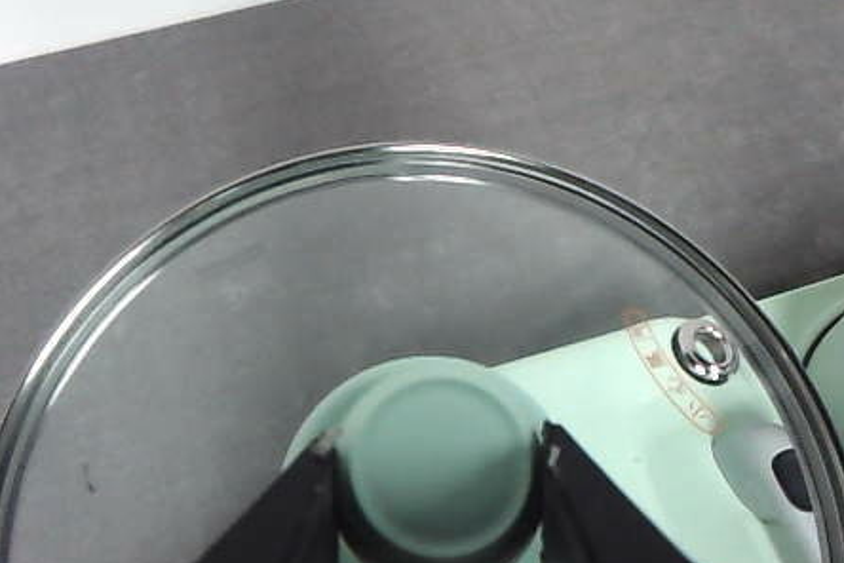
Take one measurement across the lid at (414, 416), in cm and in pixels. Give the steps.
Real size ≈ 15.1 cm
Opposite edges: (4, 424), (818, 410)
Size in the image = √((818 − 4)² + (424 − 410)²) = 814 px
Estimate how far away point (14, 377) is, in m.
0.459
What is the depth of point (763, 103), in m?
0.545
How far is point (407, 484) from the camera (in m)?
0.110
